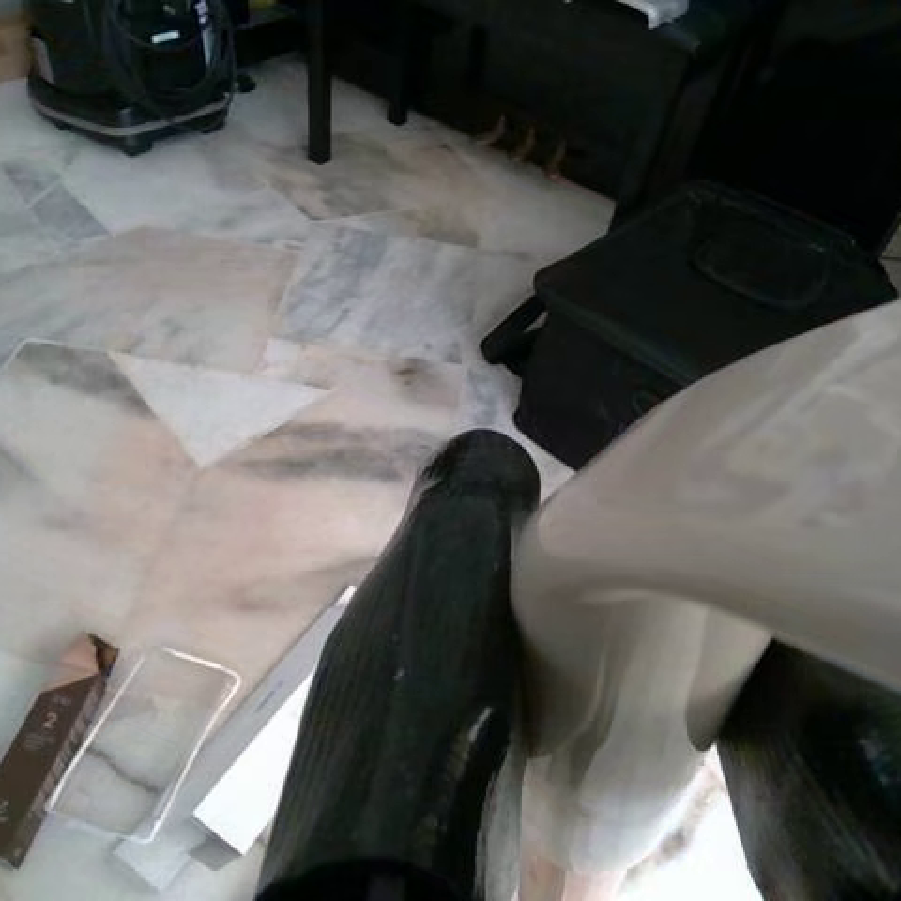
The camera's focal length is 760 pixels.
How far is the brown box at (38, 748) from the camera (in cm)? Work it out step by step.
True span ~ 5.1 cm
Opposite edges: (17, 736), (66, 764)
Span in the image = sqrt((66 - 17)**2 + (764 - 736)**2) = 56 px
Distance = focal length * true span / span in the image = 760 * 5.1 / 56 = 69.2 cm
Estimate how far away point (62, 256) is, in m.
1.19
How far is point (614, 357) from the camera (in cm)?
92.3
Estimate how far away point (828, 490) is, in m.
0.07
